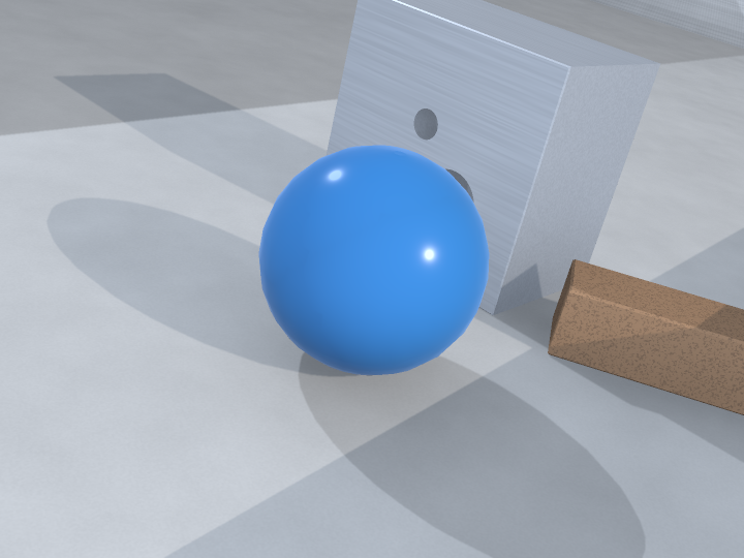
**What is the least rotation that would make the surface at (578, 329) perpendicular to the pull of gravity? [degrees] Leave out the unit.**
90

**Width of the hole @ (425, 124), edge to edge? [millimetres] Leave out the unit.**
11

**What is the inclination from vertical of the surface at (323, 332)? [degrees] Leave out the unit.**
15

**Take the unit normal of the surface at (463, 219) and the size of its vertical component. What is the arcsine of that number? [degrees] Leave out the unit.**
41

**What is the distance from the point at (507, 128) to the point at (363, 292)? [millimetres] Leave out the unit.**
103

